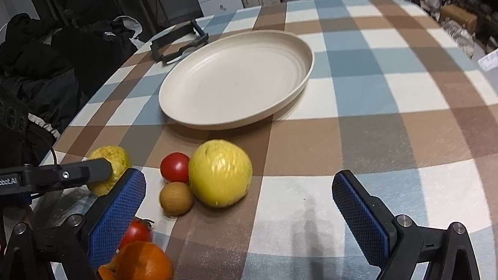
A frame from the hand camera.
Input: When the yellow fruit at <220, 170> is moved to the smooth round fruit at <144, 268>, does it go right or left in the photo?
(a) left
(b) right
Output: a
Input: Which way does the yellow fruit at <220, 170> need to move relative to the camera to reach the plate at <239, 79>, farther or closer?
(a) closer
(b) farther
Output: b
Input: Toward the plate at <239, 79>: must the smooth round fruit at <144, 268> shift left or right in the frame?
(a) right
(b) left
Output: a
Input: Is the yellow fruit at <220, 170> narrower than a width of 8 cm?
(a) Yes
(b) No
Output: a
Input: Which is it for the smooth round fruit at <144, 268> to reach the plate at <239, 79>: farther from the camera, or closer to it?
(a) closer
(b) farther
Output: b
